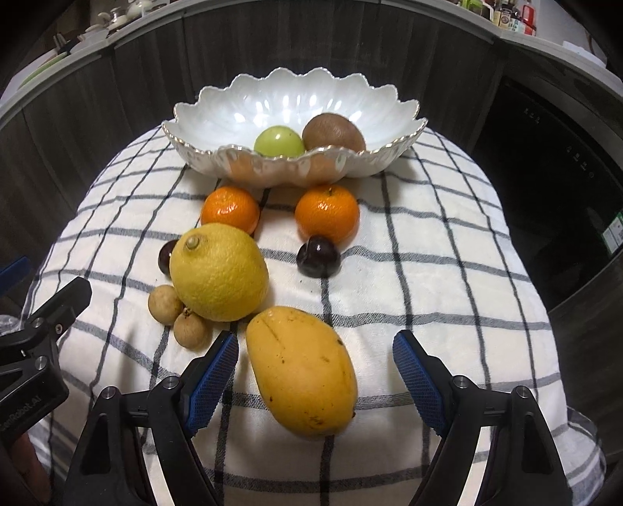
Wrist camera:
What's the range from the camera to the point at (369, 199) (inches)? 8
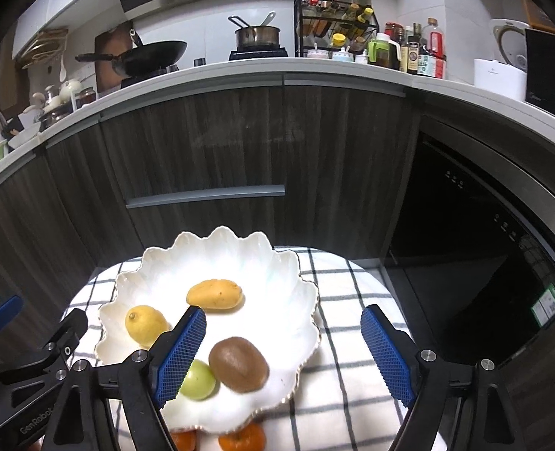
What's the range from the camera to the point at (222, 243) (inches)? 14
